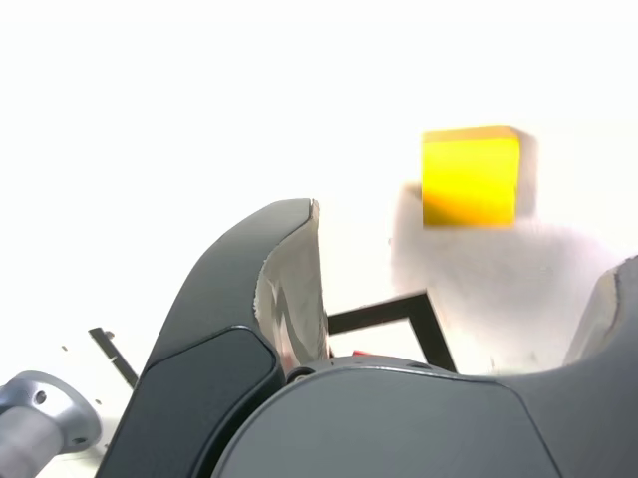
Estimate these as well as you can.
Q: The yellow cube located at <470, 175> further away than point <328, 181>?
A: No.
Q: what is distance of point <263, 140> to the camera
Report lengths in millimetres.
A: That's 228 millimetres.
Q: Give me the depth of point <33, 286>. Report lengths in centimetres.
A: Estimated at 33.1 centimetres.
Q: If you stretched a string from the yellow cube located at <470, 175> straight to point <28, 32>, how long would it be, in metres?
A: I get 0.271 metres.
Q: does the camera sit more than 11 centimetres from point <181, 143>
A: Yes.
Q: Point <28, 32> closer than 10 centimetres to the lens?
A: No.
